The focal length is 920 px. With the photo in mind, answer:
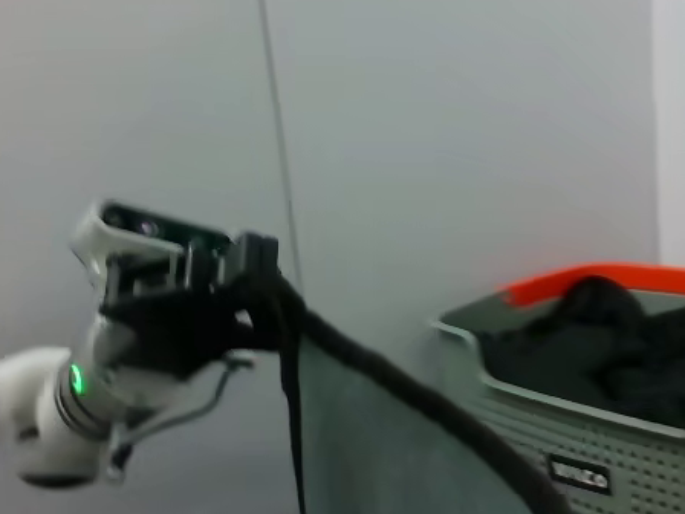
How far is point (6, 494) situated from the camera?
0.77 m

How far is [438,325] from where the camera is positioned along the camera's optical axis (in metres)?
0.77

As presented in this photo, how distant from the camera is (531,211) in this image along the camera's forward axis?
92.4 cm

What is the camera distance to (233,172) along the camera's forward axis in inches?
31.59

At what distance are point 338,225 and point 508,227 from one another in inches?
7.14

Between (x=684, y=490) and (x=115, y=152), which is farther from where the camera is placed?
(x=115, y=152)

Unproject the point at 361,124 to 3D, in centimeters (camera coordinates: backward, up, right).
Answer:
(-84.0, 12.0, 1.7)

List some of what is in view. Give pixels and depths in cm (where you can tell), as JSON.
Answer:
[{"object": "box", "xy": [675, 473], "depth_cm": 61.3}, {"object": "towel", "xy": [399, 504]}]

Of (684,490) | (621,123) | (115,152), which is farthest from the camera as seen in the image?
(621,123)

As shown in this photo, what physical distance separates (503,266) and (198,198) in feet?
1.04

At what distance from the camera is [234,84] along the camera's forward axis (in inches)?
31.17

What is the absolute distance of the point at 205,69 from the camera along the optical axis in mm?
781

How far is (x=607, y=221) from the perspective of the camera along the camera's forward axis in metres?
0.96

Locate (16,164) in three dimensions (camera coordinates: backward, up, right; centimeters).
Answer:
(-74.0, 7.3, -25.8)

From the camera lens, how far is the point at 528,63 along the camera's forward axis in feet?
2.94

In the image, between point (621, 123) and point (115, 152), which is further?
point (621, 123)

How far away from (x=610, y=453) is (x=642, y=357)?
0.12 metres

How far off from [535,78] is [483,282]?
0.20 metres
